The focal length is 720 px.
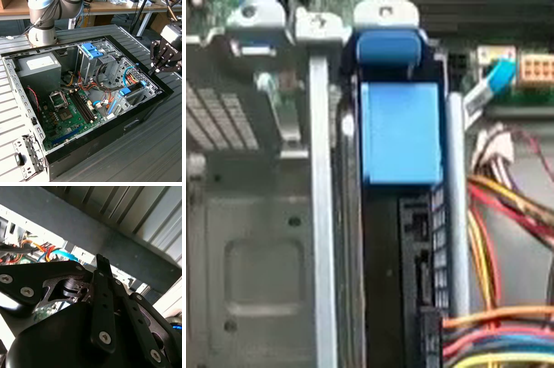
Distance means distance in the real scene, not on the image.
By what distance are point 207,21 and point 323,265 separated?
19.1cm

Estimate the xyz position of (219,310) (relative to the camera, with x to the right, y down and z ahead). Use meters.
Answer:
(-0.071, 0.060, 0.341)

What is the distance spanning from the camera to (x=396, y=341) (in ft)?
0.63

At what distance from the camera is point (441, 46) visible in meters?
0.35

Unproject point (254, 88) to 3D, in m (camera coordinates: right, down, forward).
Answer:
(-0.038, -0.031, 0.244)

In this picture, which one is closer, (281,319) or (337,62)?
(337,62)

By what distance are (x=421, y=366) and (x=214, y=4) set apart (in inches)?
8.91

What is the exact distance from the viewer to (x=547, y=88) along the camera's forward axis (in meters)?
0.35

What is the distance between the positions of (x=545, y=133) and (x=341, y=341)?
202 mm

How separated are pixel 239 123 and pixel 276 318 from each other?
101 mm

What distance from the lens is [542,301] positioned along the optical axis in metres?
0.35

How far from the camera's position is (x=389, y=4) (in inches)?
7.94

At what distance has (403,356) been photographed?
0.19 meters

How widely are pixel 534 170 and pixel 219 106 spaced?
165mm

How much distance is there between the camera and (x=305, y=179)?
1.152ft

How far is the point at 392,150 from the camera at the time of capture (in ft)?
0.65

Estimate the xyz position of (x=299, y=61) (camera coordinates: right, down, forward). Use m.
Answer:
(-0.019, -0.034, 0.210)

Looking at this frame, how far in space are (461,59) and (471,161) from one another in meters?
0.05

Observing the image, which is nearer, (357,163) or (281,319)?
(357,163)

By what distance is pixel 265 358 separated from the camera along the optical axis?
1.109 feet
